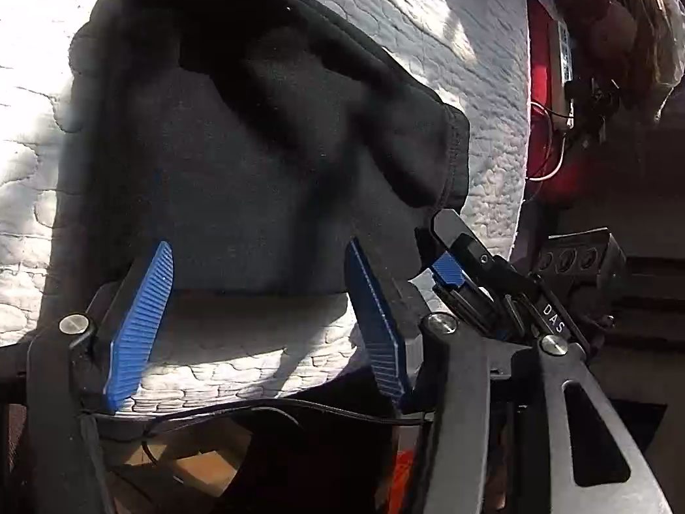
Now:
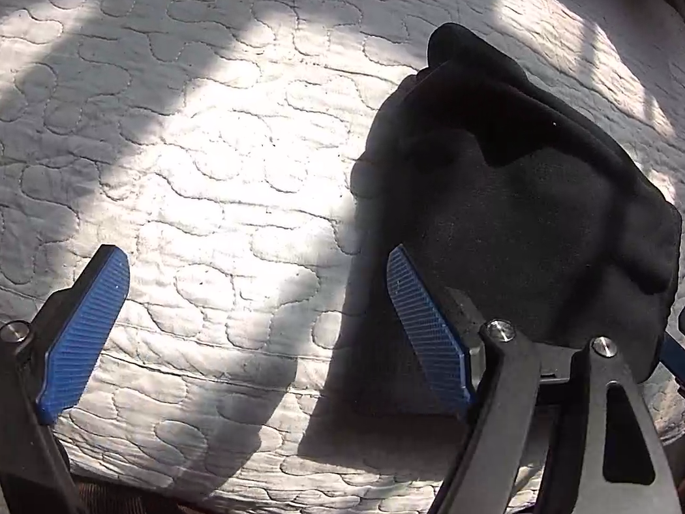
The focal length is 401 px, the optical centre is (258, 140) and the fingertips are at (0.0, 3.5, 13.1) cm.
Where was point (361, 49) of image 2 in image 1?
out of view
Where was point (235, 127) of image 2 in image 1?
out of view
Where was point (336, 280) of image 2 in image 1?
[54, 158]
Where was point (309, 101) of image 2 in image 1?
out of view
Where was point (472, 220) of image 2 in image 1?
[186, 100]
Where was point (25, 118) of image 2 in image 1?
out of view
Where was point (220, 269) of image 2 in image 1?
out of view
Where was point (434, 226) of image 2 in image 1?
[141, 104]
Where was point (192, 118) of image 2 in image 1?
out of view
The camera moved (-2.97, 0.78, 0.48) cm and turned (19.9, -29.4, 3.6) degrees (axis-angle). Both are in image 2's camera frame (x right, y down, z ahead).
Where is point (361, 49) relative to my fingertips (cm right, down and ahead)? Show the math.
Same point in image 1: out of view, so can't triangulate
Depth by eye ≈ 18.8 cm
Right of the camera ≈ 5.1 cm
Down from the camera ≈ -4.5 cm
Offset = (right, down, depth) − fingertips = (5.1, -4.5, 18.8) − (0.0, 3.5, 13.1) = (5.1, -8.0, 5.7) cm
Would closing now pinch that exact spot? no
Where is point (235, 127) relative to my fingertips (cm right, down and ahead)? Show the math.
Same point in image 1: out of view, so can't triangulate
Depth by eye ≈ 16.1 cm
Right of the camera = (x − centre x) × depth ÷ focal length = (235 − 258) × 16.1 ÷ 401 = -0.9 cm
Down from the camera = (y − centre y) × depth ÷ focal length = (127 − 140) × 16.1 ÷ 401 = -0.5 cm
Offset = (right, down, depth) − fingertips = (-0.9, -0.5, 16.1) − (0.0, 3.5, 13.1) = (-0.9, -4.0, 3.0) cm
Would closing now pinch that exact spot? no
